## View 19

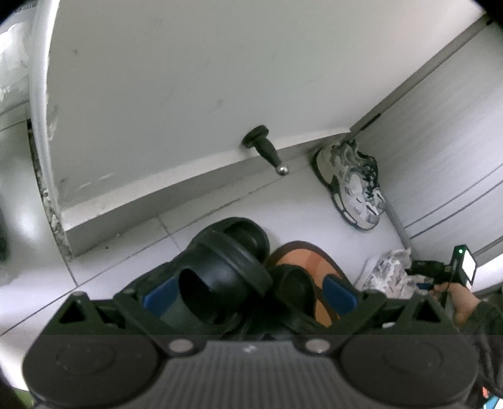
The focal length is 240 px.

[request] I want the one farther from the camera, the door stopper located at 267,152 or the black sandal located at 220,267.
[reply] door stopper
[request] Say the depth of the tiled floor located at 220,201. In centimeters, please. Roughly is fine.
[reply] 38
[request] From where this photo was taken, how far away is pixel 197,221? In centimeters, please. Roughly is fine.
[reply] 34
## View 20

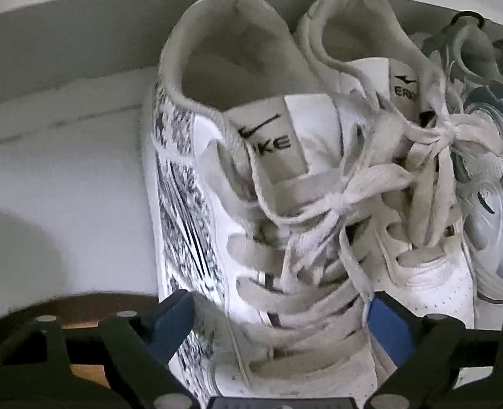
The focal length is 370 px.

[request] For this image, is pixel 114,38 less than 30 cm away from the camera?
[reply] yes
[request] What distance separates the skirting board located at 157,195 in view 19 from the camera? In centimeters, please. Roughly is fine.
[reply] 24
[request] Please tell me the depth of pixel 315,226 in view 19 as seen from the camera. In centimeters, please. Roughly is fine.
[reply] 50
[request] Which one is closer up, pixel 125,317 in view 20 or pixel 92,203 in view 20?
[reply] pixel 125,317 in view 20
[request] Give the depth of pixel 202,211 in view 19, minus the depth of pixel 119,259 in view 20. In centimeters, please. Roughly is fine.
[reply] 17
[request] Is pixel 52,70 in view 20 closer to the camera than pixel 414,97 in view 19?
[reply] yes
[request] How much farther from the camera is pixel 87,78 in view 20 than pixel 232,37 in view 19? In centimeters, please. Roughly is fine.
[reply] 7
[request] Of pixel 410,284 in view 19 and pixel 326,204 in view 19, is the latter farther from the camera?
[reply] yes
